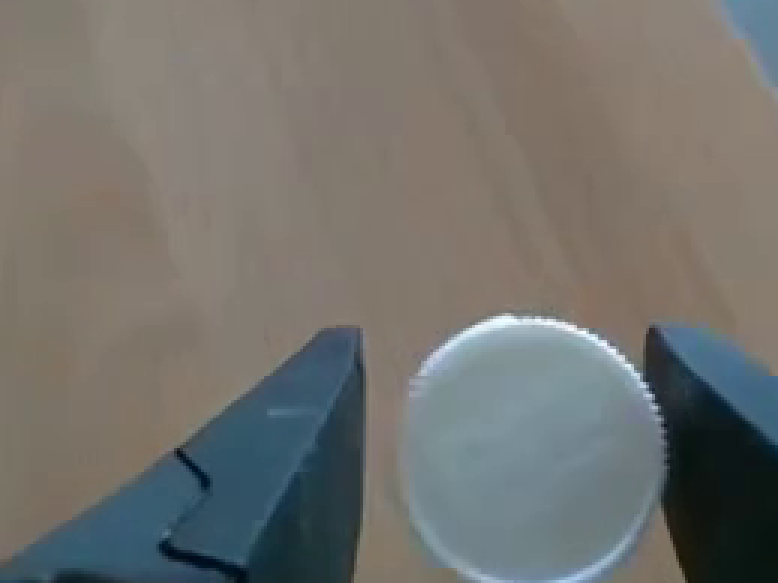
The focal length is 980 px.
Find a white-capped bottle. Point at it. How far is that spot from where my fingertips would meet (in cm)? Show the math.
Where the fingertips would meet: pixel (522, 360), depth ≈ 10.9 cm
White-capped bottle: pixel (533, 449), depth ≈ 9.3 cm
Ahead = object depth − fingertip depth = 9.3 − 10.9 = -1.6 cm
Right of the fingertips ≈ -0.1 cm
Down from the fingertips ≈ 0.6 cm
Straight-line distance = √(ahead² + right² + down²) = √((-1.6)² + (-0.1)² + 0.6²) = 1.7 cm
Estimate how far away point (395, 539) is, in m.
0.153
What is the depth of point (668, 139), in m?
0.187
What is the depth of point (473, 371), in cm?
9.4
